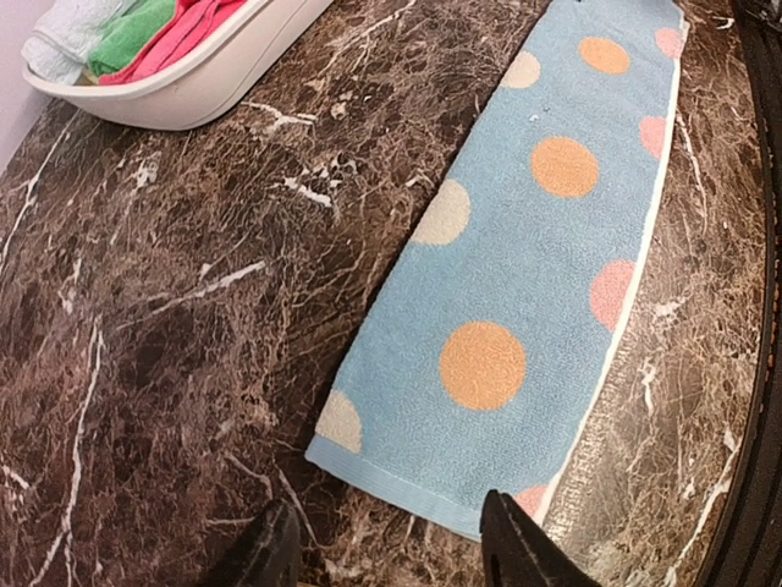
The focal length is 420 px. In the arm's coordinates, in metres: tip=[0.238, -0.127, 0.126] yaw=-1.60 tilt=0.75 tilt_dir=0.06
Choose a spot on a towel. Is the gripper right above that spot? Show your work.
Towel: at (471, 376)
Spot straight below the gripper: (408, 476)
Error right in the picture ≈ 0.034 m
Error up in the picture ≈ 0.049 m
Picture right, in the arm's axes = (cos(yaw), sin(yaw)) = (cos(-1.60), sin(-1.60)) = (-0.029, -1.000)
Picture up, in the arm's axes = (-sin(yaw), cos(yaw)) = (1.000, -0.029)
Move = error right × picture right + error up × picture up = 0.034 × (-0.029, -1.000) + 0.049 × (1.000, -0.029) = (0.048, -0.035) m
Target = tip + move = (0.238, -0.127) + (0.048, -0.035) = (0.286, -0.162) m
Length of the move = √(0.048² + (-0.035)²) = 0.059 m
Lined up (within 0.02 m)? 0.059 ≥ 0.02, so no
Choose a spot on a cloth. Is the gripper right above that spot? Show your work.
Cloth: at (126, 36)
Spot straight below the gripper: (408, 476)
Error right in the picture ≈ -0.202 m
Error up in the picture ≈ 0.296 m
Picture right, in the arm's axes = (cos(yaw), sin(yaw)) = (cos(-1.60), sin(-1.60)) = (-0.029, -1.000)
Picture up, in the arm's axes = (-sin(yaw), cos(yaw)) = (1.000, -0.029)
Move = error right × picture right + error up × picture up = -0.202 × (-0.029, -1.000) + 0.296 × (1.000, -0.029) = (0.302, 0.193) m
Target = tip + move = (0.238, -0.127) + (0.302, 0.193) = (0.540, 0.066) m
Length of the move = √(0.302² + 0.193²) = 0.358 m
Lined up (within 0.02 m)? 0.358 ≥ 0.02, so no
